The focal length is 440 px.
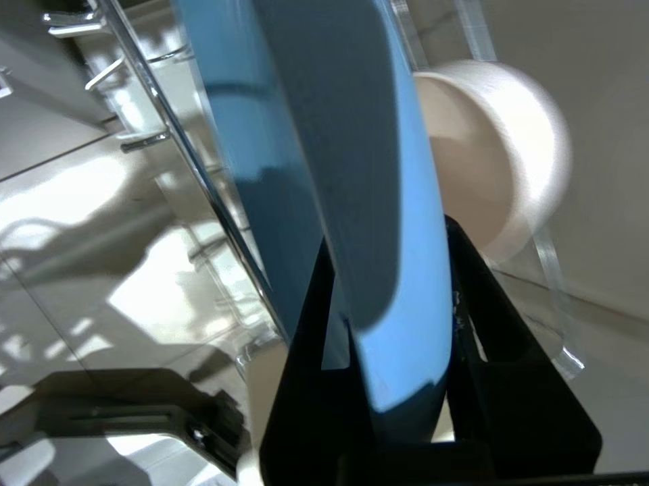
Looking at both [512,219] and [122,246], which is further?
[122,246]

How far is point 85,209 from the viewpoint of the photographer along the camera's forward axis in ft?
2.445

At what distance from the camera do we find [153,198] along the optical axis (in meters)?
0.754

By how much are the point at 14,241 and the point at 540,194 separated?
79.2 centimetres

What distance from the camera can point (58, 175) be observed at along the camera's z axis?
731mm

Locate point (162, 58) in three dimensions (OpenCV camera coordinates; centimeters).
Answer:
(-22.6, -26.0, 64.9)

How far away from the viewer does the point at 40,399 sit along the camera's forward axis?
787 millimetres

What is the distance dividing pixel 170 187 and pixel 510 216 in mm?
637

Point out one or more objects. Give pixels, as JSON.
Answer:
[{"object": "large round light-blue plate", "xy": [337, 169]}]

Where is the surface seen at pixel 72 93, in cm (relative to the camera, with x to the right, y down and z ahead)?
(-26.2, -15.6, 49.0)

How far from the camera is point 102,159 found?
73.3 cm

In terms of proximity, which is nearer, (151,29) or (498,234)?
(498,234)

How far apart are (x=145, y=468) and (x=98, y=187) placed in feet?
1.402

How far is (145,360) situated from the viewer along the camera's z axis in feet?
2.638

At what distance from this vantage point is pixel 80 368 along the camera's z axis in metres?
0.794

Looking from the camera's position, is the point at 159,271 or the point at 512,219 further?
the point at 159,271

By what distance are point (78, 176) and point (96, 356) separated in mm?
304

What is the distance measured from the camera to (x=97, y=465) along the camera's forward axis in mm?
580
